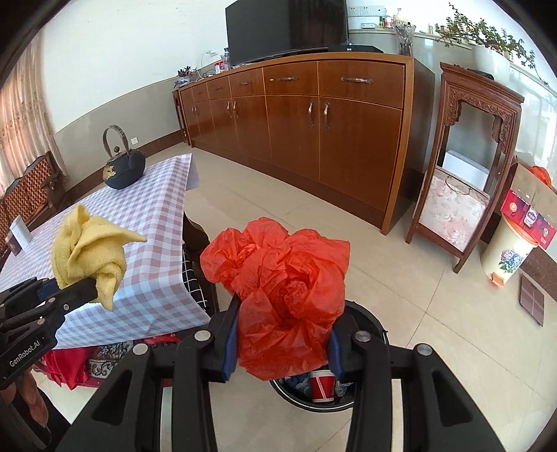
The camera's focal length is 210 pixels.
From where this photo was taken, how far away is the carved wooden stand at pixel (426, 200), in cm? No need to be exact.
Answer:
69 centimetres.
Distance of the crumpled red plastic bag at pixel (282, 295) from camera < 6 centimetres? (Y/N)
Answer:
N.
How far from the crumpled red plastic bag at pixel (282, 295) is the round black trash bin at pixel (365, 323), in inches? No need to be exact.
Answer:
roughly 15 inches
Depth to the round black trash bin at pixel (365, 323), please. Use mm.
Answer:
I'd estimate 404 millimetres.
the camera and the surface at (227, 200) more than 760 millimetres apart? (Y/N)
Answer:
Y.
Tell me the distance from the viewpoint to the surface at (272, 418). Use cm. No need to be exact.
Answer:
Maybe 42 centimetres.
